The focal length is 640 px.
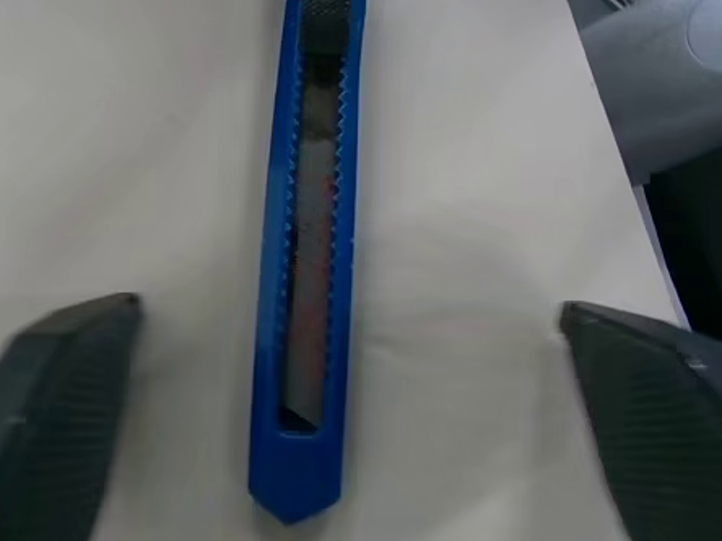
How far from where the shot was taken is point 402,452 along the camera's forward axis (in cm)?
9.6

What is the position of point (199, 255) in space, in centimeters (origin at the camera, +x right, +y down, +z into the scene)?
(-2.6, -0.2, 10.0)

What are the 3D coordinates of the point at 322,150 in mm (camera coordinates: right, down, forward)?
(-7, -20, 107)

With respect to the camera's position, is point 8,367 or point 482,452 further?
point 482,452

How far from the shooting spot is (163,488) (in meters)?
0.088

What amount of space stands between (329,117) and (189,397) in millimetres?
51

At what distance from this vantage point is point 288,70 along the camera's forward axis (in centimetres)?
11.0

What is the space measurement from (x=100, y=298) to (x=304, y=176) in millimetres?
37

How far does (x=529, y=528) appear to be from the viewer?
9.5cm

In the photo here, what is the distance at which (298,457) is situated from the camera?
0.088 m

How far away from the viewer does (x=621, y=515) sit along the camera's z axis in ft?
0.269

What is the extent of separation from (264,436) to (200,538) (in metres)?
0.017

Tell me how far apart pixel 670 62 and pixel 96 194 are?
0.970 ft

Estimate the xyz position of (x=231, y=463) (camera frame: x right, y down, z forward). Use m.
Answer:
(-0.019, 0.028, 0.090)

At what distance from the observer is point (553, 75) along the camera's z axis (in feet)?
0.411

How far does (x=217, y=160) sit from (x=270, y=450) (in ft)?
0.159

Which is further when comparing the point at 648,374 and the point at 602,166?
the point at 602,166

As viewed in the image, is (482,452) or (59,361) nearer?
(59,361)

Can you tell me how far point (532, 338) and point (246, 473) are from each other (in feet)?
0.163

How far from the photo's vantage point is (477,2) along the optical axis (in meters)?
0.129

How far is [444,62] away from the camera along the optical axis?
12.2 cm
